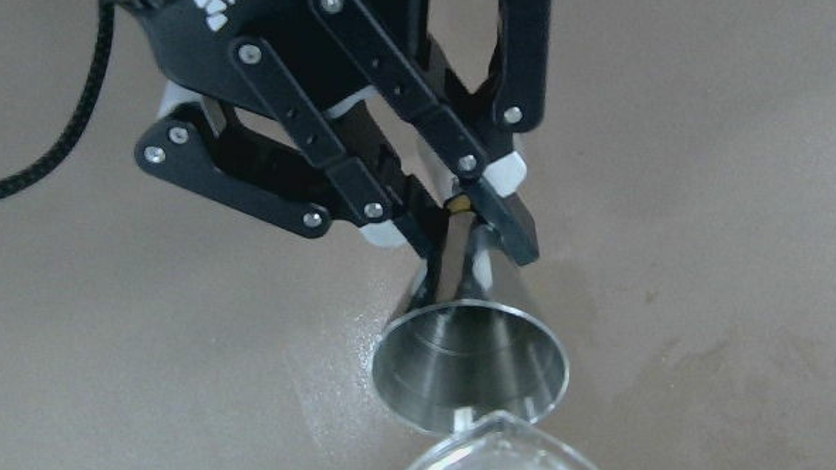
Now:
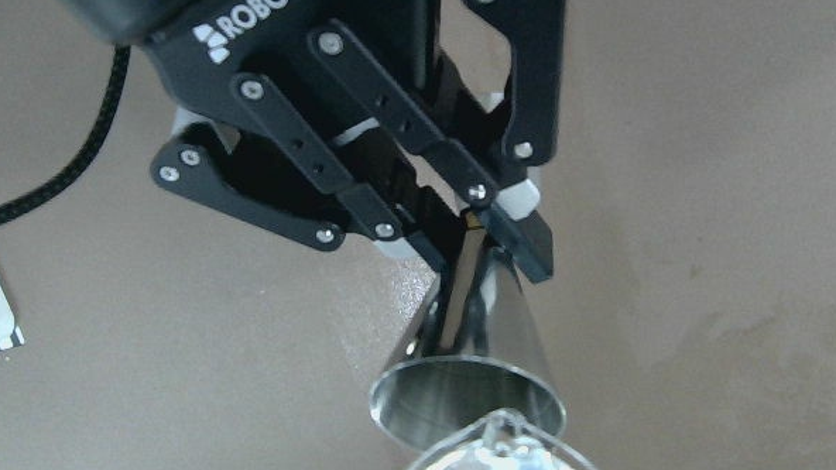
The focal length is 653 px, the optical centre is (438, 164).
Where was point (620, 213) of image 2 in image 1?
[577, 242]
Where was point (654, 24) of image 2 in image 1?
[601, 59]
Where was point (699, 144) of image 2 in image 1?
[648, 172]
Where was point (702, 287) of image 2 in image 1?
[658, 313]
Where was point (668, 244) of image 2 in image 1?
[624, 271]
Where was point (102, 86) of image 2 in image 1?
[53, 128]
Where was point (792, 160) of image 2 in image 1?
[735, 184]
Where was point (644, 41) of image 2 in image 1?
[593, 75]
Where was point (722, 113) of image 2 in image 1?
[667, 142]
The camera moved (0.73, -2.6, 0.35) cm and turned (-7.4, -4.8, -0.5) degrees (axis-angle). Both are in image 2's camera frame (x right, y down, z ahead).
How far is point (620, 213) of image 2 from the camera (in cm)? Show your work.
Match in image 1: (577, 242)
Lens distortion: small
Corrected for the turn = (577, 242) rotated by (7.4, 4.8, 0.5) degrees = (634, 159)
Parallax in y = 159 − 213 = -54 px
Pixels from centre = 159 − 164 = -5 px
Depth = (focal length × move down − pixels from centre × move ahead) / parallax = (653 × (-2.6) − (-5) × 0.35) / (-54) = (-1697.8 − (-1.75)) / (-54) = -1696.05 / (-54) = 31.4 cm
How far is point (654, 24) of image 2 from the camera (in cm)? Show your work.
Match in image 1: (601, 59)
Lens distortion: small
Corrected for the turn = (601, 59) rotated by (7.4, 4.8, 0.5) degrees = (668, -32)
Parallax in y = -32 − 24 = -56 px
Pixels from centre = -32 − 164 = -196 px
Depth = (focal length × move down − pixels from centre × move ahead) / parallax = (653 × (-2.6) − (-196) × 0.35) / (-56) = (-1697.8 − (-68.6)) / (-56) = -1629.2 / (-56) = 29.1 cm
